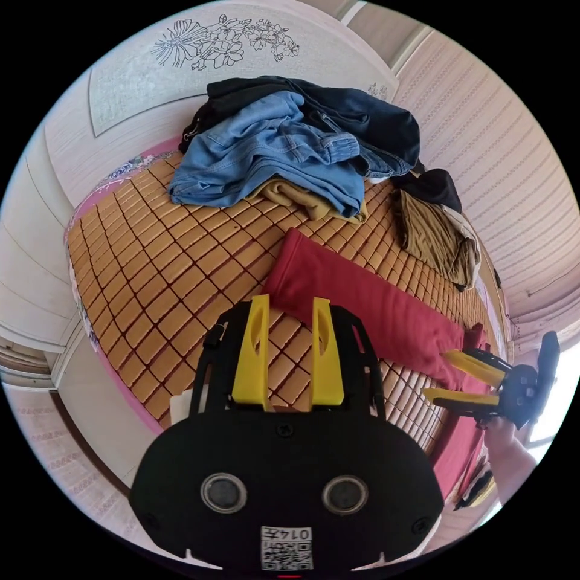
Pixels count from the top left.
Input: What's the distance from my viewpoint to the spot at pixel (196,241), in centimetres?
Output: Around 19.1 centimetres.
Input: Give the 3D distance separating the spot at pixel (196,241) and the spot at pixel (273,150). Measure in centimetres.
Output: Around 15.3 centimetres.
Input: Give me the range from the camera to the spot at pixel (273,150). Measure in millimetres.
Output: Around 167 millimetres.
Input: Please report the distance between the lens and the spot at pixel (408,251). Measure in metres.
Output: Around 0.300 metres.
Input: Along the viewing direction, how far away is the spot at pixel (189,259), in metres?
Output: Around 0.180 metres.
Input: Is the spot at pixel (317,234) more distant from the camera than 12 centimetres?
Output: Yes.
